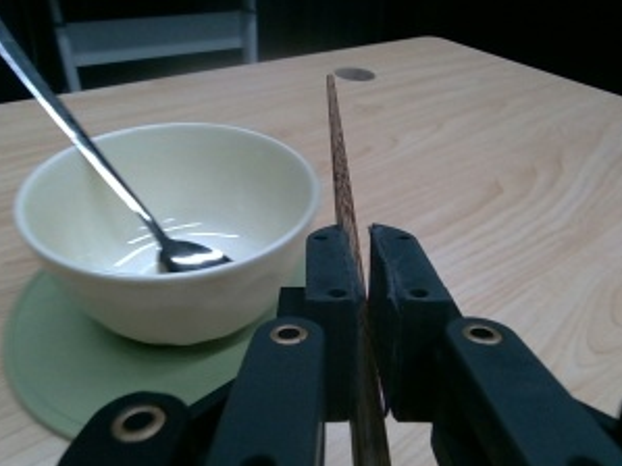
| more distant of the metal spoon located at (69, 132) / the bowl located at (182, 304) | The metal spoon |
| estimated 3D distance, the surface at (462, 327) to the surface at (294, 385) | 3.0 centimeters |
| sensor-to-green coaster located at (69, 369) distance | 18.9 centimeters |
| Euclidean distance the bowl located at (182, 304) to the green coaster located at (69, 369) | 7.4 centimeters |
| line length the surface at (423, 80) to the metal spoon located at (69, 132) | 44.1 centimeters |
